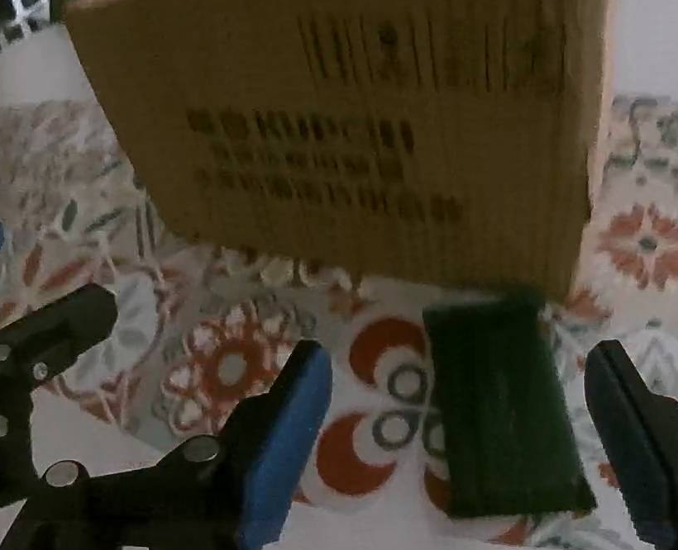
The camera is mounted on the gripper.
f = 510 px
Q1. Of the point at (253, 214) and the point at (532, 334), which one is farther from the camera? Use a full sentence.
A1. Looking at the point at (532, 334) and the point at (253, 214), the one further back is the point at (253, 214).

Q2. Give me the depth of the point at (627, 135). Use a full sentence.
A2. The z-distance from the camera to the point at (627, 135) is 0.265m.

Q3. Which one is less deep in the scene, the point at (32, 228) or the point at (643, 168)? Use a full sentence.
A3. In the depth comparison of the point at (32, 228) and the point at (643, 168), the closer one is the point at (643, 168).

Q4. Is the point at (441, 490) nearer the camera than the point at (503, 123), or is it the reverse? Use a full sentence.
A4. Comparing how far the point at (441, 490) and the point at (503, 123) are from the camera, the nearer is the point at (503, 123).

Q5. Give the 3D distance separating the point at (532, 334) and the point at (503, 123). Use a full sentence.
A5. The point at (532, 334) and the point at (503, 123) sit about 0.090m from each other.

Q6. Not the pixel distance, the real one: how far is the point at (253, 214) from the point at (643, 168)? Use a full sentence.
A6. The real-world distance between the point at (253, 214) and the point at (643, 168) is approximately 0.213m.

